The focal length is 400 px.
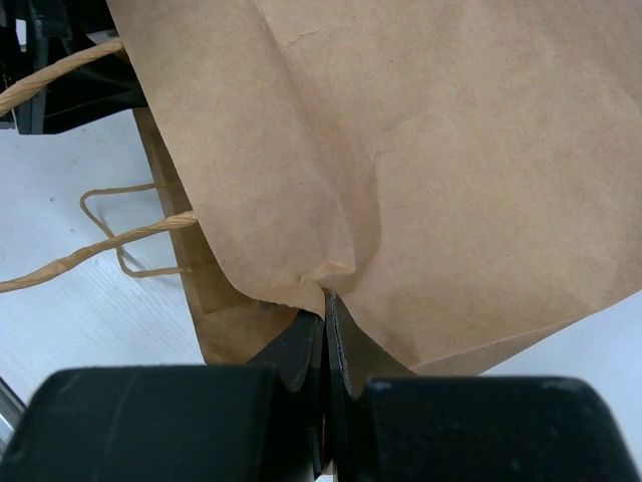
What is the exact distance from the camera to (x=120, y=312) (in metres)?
0.305

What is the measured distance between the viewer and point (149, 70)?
14.4cm

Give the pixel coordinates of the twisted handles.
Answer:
(92, 251)

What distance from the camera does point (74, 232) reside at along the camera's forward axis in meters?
0.314

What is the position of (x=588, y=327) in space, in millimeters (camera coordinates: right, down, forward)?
(210, 65, 316)

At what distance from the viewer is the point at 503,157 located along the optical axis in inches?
7.41

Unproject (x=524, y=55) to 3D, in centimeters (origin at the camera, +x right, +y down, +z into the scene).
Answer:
(9.9, -9.8, 19.9)

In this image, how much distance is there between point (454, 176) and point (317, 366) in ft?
0.413

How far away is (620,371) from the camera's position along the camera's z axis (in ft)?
1.022

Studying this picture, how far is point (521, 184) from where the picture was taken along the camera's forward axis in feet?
0.612

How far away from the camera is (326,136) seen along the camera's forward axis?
6.42 inches

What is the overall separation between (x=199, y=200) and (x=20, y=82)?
99mm

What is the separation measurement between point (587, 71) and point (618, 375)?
0.241 metres

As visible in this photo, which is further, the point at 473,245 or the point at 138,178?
the point at 138,178

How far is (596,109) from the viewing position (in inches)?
7.93

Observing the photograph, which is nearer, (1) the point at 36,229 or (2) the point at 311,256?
(2) the point at 311,256

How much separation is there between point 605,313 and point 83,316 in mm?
416
